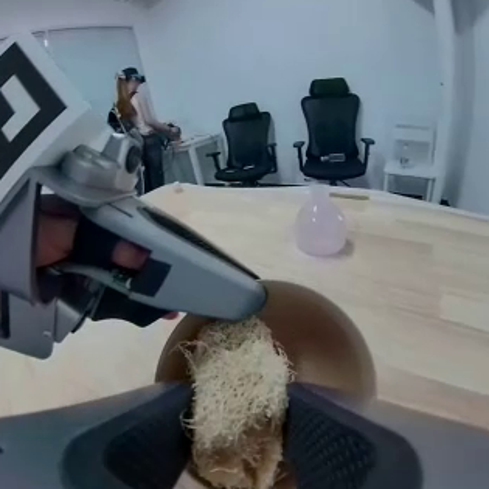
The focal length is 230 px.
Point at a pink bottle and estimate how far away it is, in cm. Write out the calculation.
Location: (322, 225)
Edges: (320, 183), (320, 255)
Apparent span = 255 − 183 = 72 px
True span ≈ 10.1 cm
Distance from the camera = focal length × true span / apparent span = 230 × 10.1 / 72 = 32.3 cm
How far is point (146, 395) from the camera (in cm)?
7.4
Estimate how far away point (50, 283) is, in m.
0.101
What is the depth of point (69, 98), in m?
0.061
